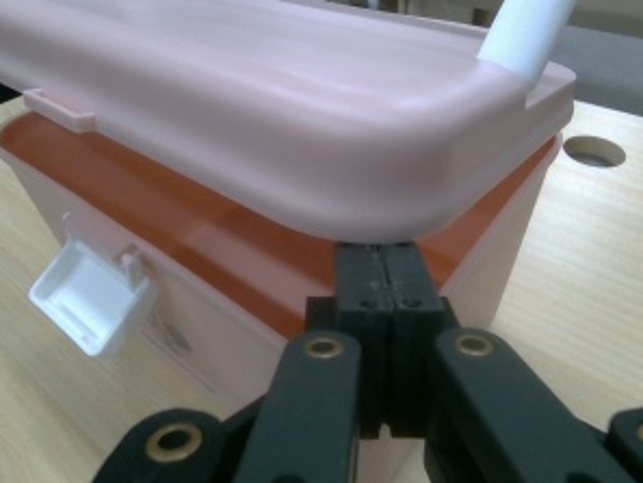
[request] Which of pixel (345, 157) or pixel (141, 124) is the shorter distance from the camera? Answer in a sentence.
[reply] Pixel (345, 157) is in front.
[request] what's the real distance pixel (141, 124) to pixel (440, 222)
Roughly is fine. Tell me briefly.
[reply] Roughly 0.09 metres in a straight line.
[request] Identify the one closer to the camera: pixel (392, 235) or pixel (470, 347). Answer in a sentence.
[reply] The nearer one is pixel (470, 347).
